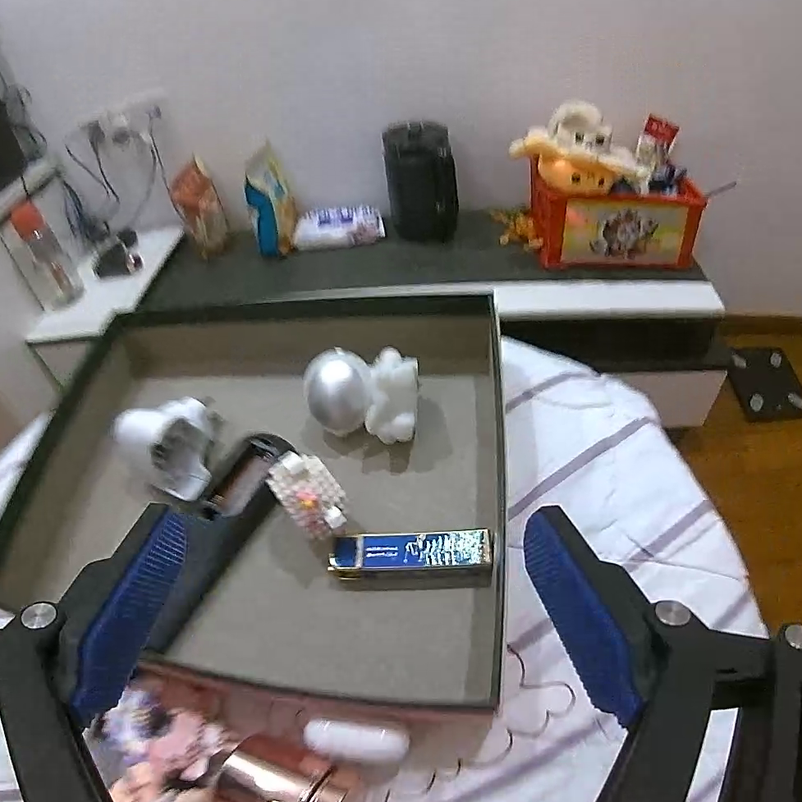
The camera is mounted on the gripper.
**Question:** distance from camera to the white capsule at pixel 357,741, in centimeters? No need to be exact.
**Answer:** Roughly 16 centimeters

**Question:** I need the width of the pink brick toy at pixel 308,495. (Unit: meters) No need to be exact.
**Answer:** Roughly 0.03 meters

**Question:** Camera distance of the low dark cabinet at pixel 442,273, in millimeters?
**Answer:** Roughly 926 millimeters

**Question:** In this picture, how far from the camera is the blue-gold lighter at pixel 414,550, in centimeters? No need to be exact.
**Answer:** Roughly 24 centimeters

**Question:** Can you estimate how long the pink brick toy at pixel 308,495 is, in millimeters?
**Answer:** Roughly 46 millimeters

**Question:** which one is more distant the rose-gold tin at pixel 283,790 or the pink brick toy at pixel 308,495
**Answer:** The pink brick toy

